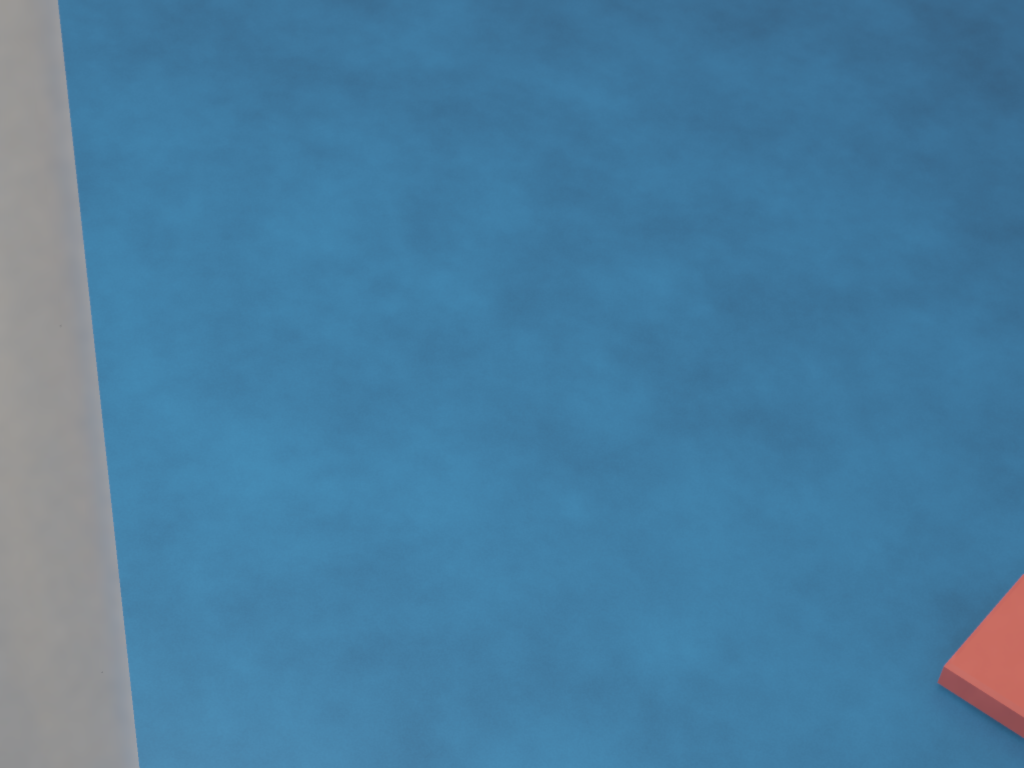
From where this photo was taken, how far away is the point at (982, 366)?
~1122 millimeters.
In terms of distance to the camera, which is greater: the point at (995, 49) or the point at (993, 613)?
The point at (995, 49).
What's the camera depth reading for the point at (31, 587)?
~511 millimeters.
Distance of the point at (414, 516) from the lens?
~1009 millimeters.
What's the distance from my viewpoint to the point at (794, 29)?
~1306 millimeters.
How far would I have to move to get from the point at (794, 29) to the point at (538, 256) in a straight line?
~261 millimeters.
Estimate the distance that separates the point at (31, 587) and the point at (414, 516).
~502 millimeters.
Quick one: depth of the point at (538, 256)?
~1141 millimeters.
